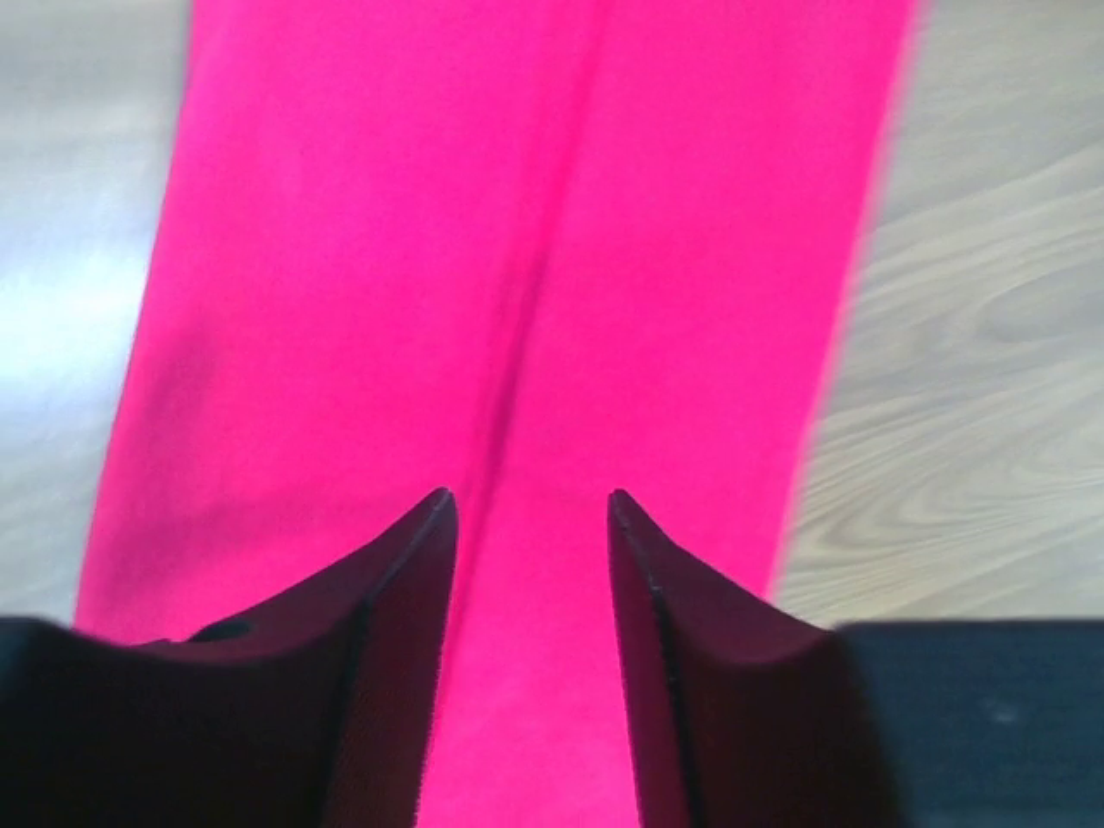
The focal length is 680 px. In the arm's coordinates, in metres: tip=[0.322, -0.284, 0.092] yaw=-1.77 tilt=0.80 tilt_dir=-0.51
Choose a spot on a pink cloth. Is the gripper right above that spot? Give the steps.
Pink cloth: at (514, 254)
Where the gripper would land: (466, 451)
Offset right in the image: about 0.017 m
Offset up in the image: about 0.064 m
Image right, in the arm's axes = (cos(yaw), sin(yaw)) = (cos(-1.77), sin(-1.77)) = (-0.198, -0.980)
Image up, in the arm's axes = (-sin(yaw), cos(yaw)) = (0.980, -0.198)
Move = offset right * image right + offset up * image up = 0.017 * (-0.198, -0.980) + 0.064 * (0.980, -0.198) = (0.059, -0.029) m
New position = tip + move = (0.322, -0.284) + (0.059, -0.029) = (0.381, -0.313) m
Distance to move = sqrt(0.059^2 + (-0.029)^2) = 0.066 m
Lined up (within 0.02 m)? 0.066 >= 0.02, so no
